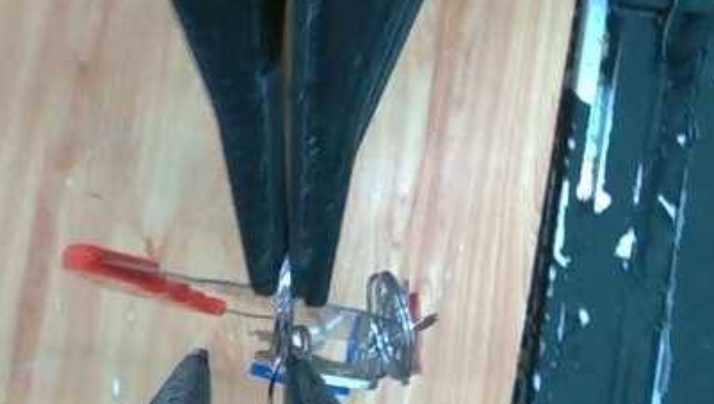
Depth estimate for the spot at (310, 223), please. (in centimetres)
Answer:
12 centimetres
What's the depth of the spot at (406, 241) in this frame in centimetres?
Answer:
43 centimetres
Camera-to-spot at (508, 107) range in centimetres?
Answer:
44 centimetres
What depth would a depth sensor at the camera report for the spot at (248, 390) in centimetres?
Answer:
41 centimetres
